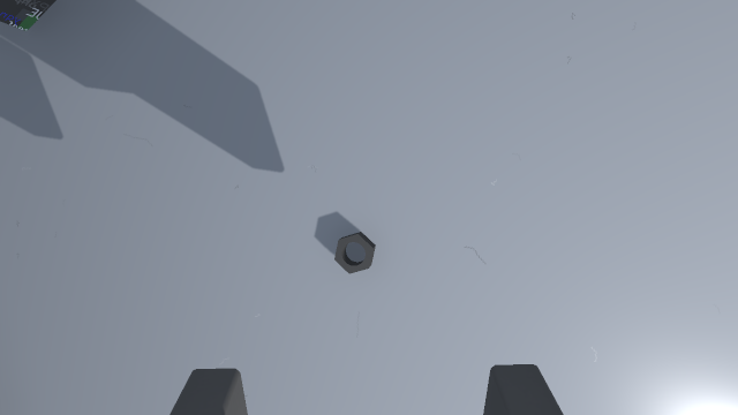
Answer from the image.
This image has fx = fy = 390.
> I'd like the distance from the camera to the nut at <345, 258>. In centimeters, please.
14.0 centimeters.
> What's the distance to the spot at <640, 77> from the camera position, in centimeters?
12.5 centimeters.
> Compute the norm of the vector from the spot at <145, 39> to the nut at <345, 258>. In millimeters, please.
116 millimeters.
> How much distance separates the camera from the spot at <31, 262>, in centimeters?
16.6 centimeters.
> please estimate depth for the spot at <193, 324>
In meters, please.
0.156 meters.
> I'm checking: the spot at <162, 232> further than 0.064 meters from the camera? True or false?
True.
